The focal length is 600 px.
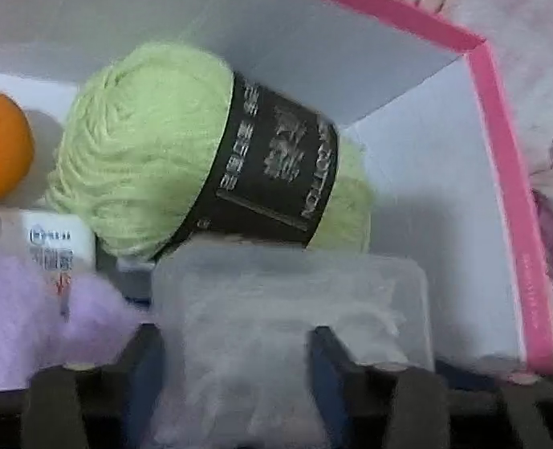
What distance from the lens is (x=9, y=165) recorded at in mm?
176

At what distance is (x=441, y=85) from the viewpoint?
24.6 centimetres

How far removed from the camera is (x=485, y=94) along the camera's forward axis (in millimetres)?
230

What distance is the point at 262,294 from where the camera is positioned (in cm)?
15.2

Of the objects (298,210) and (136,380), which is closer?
(136,380)

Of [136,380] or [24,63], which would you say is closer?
[136,380]

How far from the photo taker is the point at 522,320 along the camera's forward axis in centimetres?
20.7

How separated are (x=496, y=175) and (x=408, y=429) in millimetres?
164

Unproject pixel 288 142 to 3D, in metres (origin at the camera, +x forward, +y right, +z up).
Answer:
(0.190, 0.004, 0.026)

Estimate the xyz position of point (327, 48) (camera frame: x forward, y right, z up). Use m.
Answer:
(0.230, 0.021, 0.069)

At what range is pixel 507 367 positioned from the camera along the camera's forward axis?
20.8 cm

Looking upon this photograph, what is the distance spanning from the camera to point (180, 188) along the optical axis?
17.6 centimetres

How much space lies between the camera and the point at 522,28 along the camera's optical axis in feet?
0.848

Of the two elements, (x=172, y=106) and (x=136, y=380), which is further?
(x=172, y=106)

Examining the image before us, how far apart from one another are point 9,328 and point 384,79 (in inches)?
7.24

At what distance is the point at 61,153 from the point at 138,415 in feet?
0.351

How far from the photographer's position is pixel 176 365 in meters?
0.143

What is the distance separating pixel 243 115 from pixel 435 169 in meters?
0.102

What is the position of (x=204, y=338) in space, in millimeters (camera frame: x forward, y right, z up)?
(145, -17, -28)

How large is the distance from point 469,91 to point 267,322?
142 mm

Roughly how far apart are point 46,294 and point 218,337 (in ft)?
0.148
